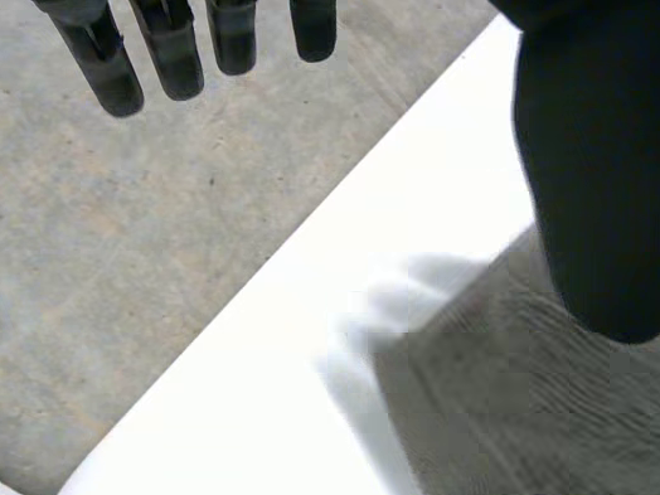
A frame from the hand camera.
**Question:** Find the depth of the spot at pixel (132, 277).
**Answer:** I'd say 50.1 cm.

**Question:** Depth reading at the spot at pixel (210, 170)?
**Answer:** About 50.5 cm from the camera.

**Question:** From this vantage point, how far off is the spot at pixel (301, 140)?
**Answer:** Estimated at 52.6 cm.

**Question:** Quick one: depth of the spot at pixel (38, 372)?
**Answer:** Maybe 48.9 cm.

**Question:** How far does the camera sit from the spot at pixel (175, 329)?
**Answer:** The camera is 52.0 cm from the spot at pixel (175, 329).

**Question:** Tell me the distance from the camera to the spot at pixel (243, 231).
**Answer:** Roughly 52.4 cm from the viewpoint.

**Question:** depth of the spot at pixel (4, 325)
**Answer:** That's 47.5 cm.

